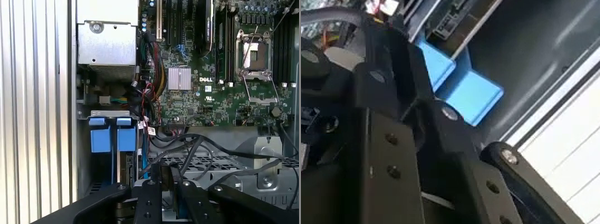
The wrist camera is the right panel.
- Report the depth value at the surface at (598, 11). Measure in inches. Return JSON.
- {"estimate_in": 9.0}
- Estimate, in the real 3D scene, the distance from the surface at (418, 203) to the surface at (598, 11). Measure in inches. Return JSON.
- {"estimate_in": 7.0}
- How far back from the lens is the surface at (594, 31)? Measure in inches. Return JSON.
- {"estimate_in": 8.8}
- Could you check which is nearer to the camera, the surface at (584, 105) or the surface at (354, 114)? Return JSON.
- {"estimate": "surface at (354, 114)"}
